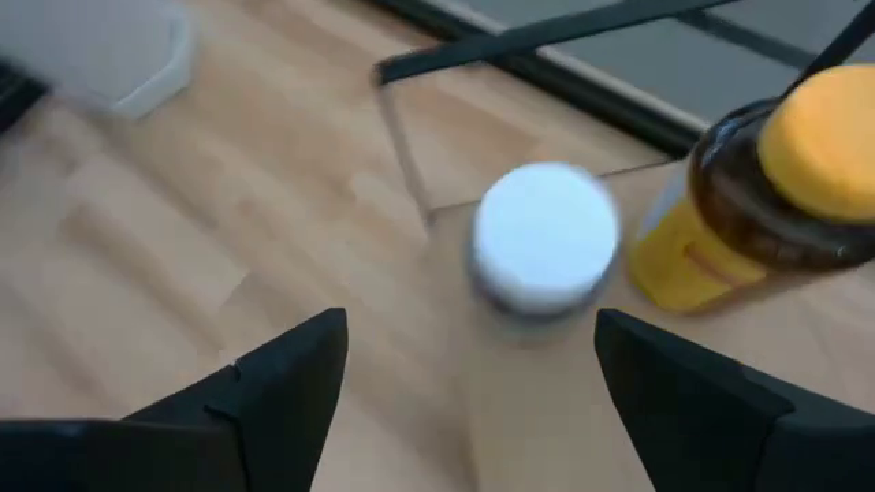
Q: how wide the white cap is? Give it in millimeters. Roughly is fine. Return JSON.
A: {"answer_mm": 50}
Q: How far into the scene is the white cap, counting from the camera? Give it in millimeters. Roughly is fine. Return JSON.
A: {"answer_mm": 154}
